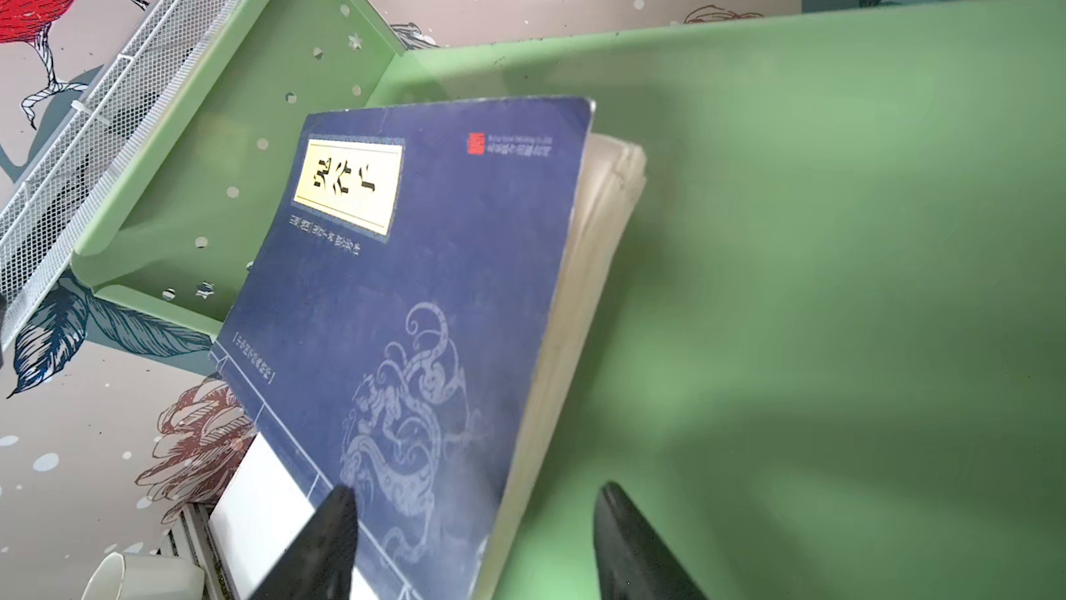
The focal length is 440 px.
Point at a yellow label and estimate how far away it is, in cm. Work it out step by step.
Pixel: (348, 181)
Opposite edges: (339, 218), (360, 141)
Span in the image = sqrt((360 - 339)^2 + (218 - 141)^2) = 80 px
Real span: about 3.1 cm
Distance from the camera = focal length * real span / span in the image = 440 * 3.1 / 80 = 17.1 cm
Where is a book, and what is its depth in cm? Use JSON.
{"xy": [396, 350], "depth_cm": 13.8}
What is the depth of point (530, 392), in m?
0.10
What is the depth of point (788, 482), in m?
0.10
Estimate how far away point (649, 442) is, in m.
0.11
